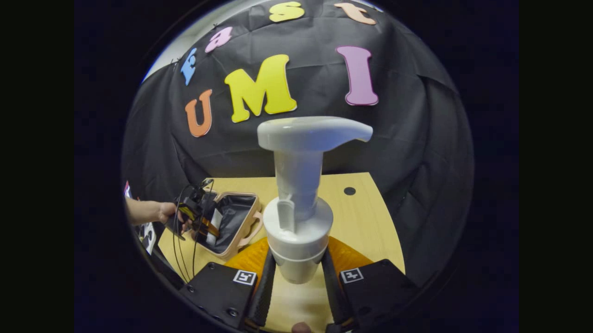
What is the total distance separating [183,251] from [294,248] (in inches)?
27.88

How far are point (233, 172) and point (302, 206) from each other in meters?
0.984

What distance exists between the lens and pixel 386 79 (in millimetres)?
466

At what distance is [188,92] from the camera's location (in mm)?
647

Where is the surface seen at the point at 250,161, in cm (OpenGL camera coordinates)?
(-25.8, 13.6, -89.1)

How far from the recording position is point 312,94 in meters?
0.577

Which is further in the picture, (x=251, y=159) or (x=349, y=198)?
(x=251, y=159)

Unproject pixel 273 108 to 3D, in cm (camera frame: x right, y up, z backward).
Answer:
(-9.4, 39.7, -65.5)

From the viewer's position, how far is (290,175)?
0.227 ft

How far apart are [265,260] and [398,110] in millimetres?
852

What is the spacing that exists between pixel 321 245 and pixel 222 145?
36.92 inches

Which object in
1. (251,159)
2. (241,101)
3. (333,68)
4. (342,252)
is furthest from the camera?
(251,159)

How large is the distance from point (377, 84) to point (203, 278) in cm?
84.7

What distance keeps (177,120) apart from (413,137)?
5.079ft

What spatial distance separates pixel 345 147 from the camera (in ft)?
2.383

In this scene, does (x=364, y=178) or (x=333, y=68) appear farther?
(x=364, y=178)

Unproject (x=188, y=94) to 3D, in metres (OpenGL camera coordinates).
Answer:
(-0.688, 0.645, -0.654)

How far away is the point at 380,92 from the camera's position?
516 millimetres

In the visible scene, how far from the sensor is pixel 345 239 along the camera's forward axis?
1.478ft

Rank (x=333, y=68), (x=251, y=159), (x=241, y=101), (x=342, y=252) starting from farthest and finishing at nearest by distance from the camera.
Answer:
(x=251, y=159) → (x=241, y=101) → (x=333, y=68) → (x=342, y=252)

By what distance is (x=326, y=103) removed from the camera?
593 millimetres

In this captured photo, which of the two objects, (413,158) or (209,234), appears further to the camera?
(413,158)

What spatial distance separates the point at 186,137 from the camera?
2.865 ft
